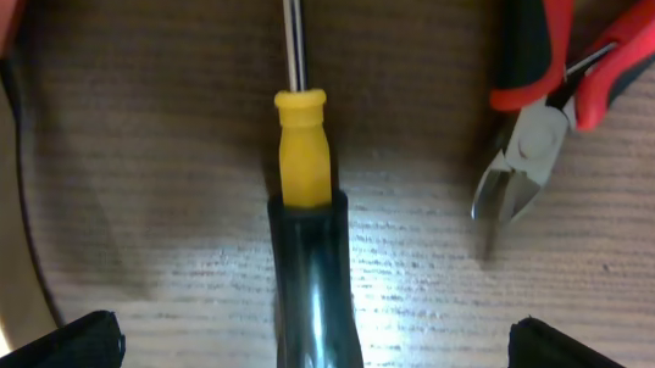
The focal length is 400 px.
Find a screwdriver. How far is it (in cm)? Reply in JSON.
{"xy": [304, 160], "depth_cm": 8.5}
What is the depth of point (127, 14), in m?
0.083
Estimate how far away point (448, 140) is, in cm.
9.6
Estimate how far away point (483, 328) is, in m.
0.119
